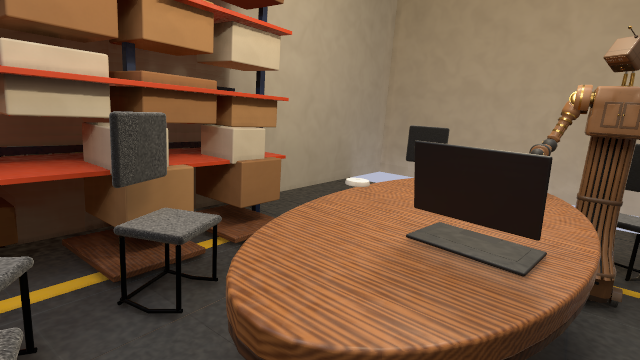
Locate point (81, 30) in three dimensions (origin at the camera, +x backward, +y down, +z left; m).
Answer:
(-2.169, -0.929, 1.483)

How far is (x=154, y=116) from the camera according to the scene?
2.14 metres

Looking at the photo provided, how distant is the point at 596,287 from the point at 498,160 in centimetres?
216.9

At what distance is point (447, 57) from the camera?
21.908 feet

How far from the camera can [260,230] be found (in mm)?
1263

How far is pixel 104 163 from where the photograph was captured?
2.38m

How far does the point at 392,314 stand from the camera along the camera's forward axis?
2.580ft

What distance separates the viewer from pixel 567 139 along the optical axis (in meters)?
5.71

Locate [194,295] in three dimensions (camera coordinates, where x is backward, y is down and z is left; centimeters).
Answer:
(-224.8, 74.4, 80.9)

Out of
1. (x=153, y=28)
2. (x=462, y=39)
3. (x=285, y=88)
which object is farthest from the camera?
(x=462, y=39)

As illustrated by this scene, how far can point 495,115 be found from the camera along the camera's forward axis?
6.30 metres

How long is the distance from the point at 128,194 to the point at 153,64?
166.5 cm

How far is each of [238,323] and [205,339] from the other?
4.141 ft

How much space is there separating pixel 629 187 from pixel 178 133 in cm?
436.0

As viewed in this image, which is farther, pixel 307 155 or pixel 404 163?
pixel 404 163

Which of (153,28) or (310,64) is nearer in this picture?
(153,28)

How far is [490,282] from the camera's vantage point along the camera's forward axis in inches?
38.60

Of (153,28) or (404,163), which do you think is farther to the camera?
(404,163)

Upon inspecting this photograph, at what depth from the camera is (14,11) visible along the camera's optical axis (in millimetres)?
1906

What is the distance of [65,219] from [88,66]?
1.52m

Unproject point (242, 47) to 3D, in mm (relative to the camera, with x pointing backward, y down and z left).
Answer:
(-3166, -1202, 703)

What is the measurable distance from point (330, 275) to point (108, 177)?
2152 millimetres

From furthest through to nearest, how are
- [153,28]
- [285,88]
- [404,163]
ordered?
[404,163] → [285,88] → [153,28]
